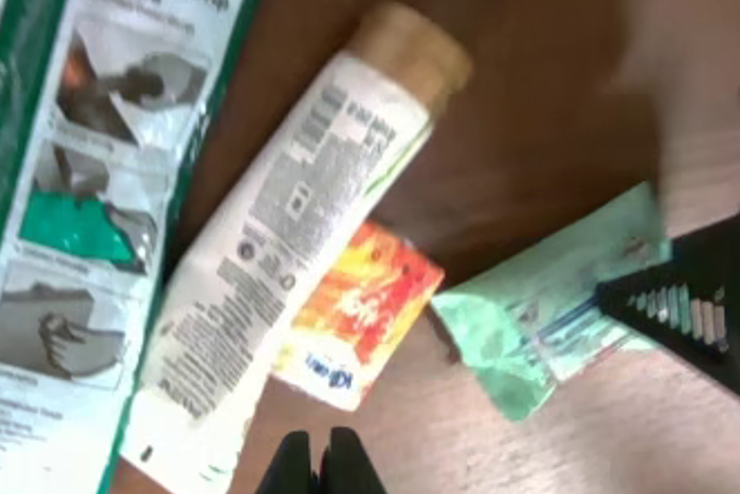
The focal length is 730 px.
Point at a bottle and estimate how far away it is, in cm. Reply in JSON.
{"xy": [352, 135], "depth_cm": 26.9}
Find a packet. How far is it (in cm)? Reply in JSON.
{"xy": [530, 329], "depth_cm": 34.2}
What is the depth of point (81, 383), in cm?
28.6
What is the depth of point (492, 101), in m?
0.334
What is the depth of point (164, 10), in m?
0.266
